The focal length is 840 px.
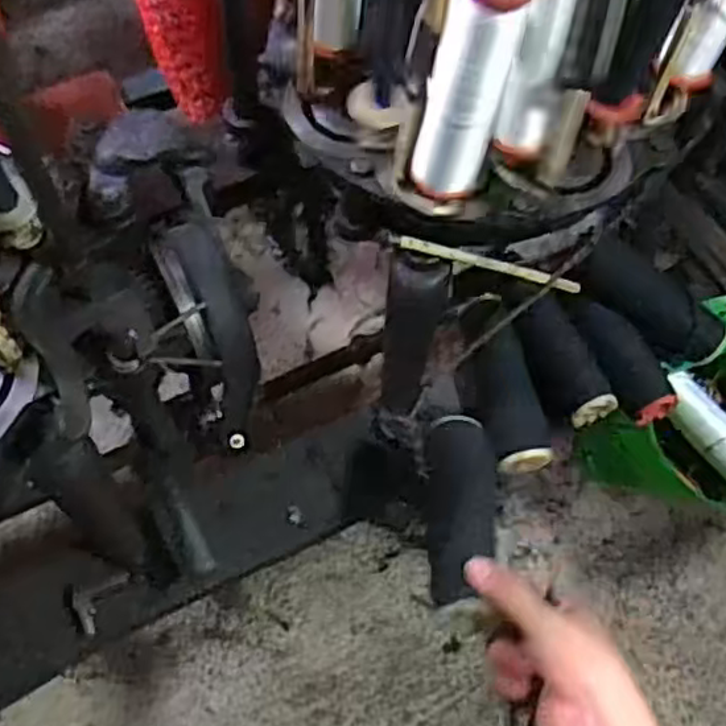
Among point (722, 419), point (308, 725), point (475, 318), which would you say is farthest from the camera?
point (308, 725)

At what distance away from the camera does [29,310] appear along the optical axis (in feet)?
1.647

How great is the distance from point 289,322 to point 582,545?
624 millimetres

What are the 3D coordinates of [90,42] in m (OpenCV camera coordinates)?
(-0.530, -0.621, 1.643)

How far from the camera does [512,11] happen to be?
1.396 ft

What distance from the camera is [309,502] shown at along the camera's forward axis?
672 mm

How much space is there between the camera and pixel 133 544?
0.639m

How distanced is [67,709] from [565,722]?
0.967m

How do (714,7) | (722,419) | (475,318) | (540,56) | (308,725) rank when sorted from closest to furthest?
1. (540,56)
2. (714,7)
3. (475,318)
4. (722,419)
5. (308,725)

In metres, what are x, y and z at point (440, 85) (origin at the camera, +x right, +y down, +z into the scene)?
(0.043, -0.154, 0.472)

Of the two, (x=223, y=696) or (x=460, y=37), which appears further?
(x=223, y=696)

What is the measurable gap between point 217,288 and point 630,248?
14.52 inches

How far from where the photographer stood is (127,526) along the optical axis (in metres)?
0.634

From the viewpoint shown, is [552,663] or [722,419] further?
[722,419]

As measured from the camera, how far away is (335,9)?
55.6cm

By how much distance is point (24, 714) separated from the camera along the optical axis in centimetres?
119.5

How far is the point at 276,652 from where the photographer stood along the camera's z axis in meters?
1.250

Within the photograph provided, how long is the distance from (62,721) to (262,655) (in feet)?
0.989

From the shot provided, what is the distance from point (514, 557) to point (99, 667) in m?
0.662

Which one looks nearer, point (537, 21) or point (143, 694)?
point (537, 21)

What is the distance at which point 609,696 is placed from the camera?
1.494 ft

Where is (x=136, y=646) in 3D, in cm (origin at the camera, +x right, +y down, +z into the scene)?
(-34.4, 43.0, 124.9)

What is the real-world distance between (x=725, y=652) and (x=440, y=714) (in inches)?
17.63
